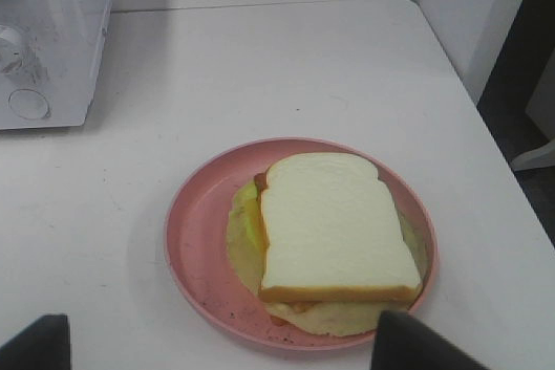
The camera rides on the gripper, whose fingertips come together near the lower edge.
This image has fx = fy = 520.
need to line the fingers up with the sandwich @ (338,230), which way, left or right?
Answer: right
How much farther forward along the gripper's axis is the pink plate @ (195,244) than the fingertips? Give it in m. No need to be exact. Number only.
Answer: 0.30
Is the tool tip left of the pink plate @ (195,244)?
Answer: no
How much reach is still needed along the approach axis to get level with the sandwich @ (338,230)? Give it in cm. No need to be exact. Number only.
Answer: 25
